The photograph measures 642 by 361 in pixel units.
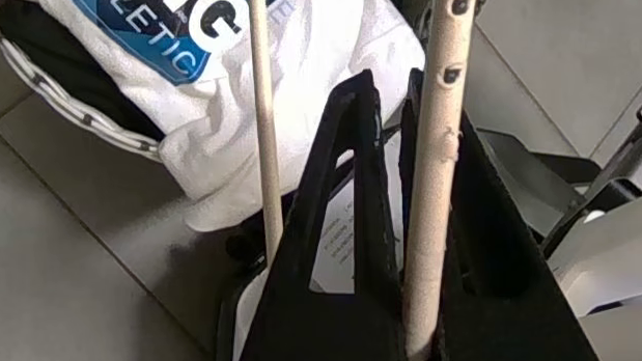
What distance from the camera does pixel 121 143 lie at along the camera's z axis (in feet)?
1.572

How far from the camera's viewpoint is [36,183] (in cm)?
76.3

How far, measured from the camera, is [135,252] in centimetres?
80.3

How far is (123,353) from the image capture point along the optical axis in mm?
796

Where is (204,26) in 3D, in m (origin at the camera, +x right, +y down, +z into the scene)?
(-0.079, -0.107, 0.459)

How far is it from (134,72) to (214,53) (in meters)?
0.056

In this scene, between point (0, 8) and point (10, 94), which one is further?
point (10, 94)

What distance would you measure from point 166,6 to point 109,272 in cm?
44.0

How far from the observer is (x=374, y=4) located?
21.01 inches

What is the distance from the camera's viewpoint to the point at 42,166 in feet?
2.510

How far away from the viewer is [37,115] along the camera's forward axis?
2.512 feet

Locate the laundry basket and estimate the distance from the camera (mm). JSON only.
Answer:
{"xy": [50, 83], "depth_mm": 468}

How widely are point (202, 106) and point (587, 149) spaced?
2.630 feet

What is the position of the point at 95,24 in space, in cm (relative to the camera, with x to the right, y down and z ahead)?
(-14.7, -10.3, 43.8)

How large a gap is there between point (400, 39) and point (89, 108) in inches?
9.65

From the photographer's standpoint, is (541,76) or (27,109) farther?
(541,76)

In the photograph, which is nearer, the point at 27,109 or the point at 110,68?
the point at 110,68

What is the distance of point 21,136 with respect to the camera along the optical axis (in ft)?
2.483
